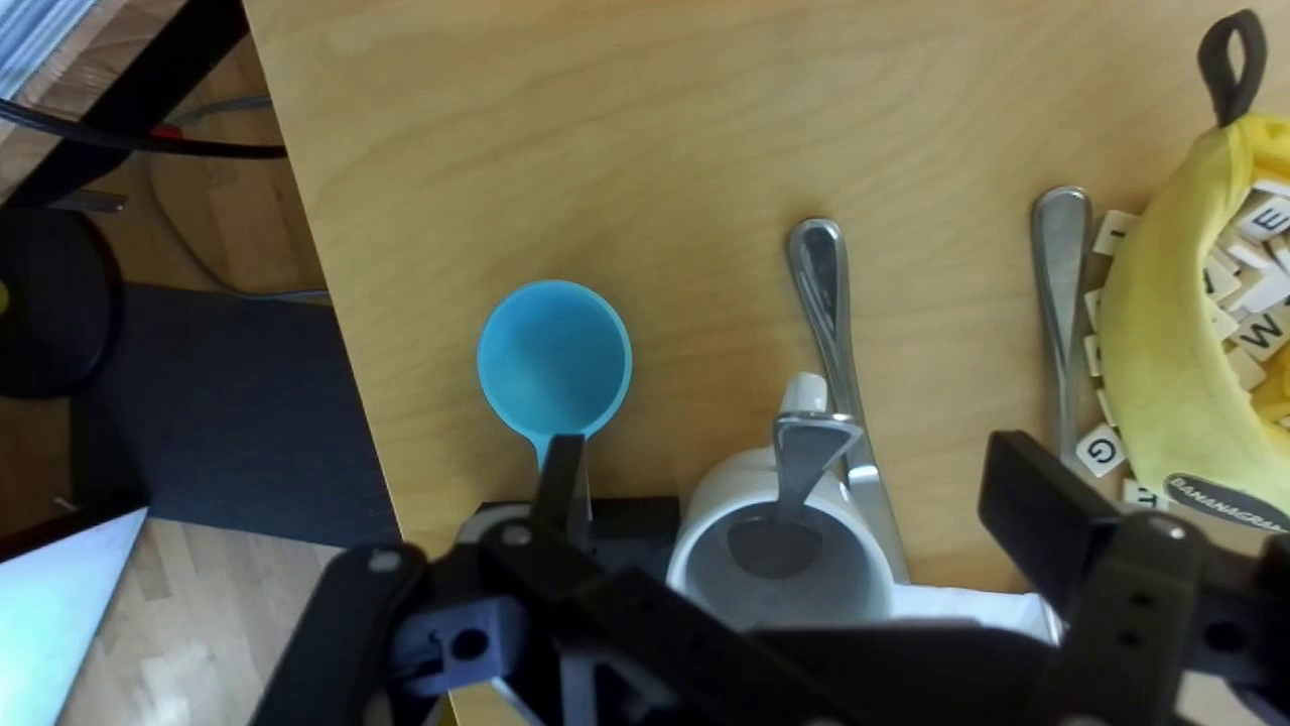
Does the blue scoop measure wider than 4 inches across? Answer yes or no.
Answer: No
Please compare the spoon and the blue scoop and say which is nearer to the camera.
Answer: It looks like the spoon is nearer.
